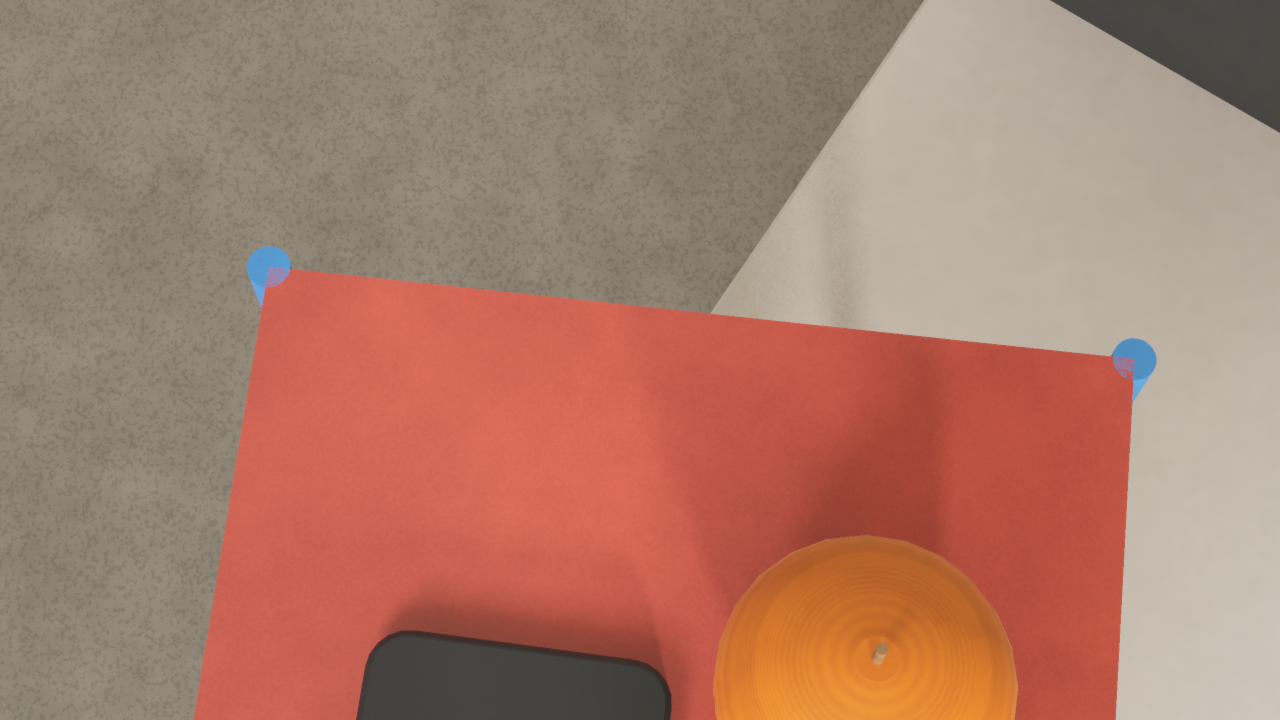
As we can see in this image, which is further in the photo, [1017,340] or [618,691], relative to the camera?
[1017,340]

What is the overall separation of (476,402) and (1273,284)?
0.78 meters

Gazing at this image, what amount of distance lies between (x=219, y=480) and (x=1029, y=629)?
1.70 metres

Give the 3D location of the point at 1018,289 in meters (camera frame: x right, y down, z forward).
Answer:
(0.192, -0.036, 1.295)

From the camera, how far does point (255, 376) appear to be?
1.998 ft

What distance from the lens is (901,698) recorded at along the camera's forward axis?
52.6cm

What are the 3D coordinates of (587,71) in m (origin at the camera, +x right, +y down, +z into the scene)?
(-0.048, -0.265, 2.350)

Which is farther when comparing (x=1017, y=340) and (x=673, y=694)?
(x=1017, y=340)

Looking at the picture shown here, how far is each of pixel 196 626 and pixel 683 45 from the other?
0.69 meters

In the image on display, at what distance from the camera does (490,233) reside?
2.30 metres

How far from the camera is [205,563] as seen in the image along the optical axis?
220.3cm

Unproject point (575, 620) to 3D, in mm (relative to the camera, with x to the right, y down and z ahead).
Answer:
(-15, 60, 591)

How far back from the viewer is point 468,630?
0.59 metres

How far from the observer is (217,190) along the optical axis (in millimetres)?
2311

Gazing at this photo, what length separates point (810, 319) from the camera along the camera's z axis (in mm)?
1289

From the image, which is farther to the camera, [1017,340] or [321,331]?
[1017,340]

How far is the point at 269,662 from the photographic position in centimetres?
58.7

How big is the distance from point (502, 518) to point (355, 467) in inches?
1.46

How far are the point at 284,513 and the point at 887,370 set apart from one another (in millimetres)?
147

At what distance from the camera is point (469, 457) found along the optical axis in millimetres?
603

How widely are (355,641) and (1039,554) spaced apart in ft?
0.53
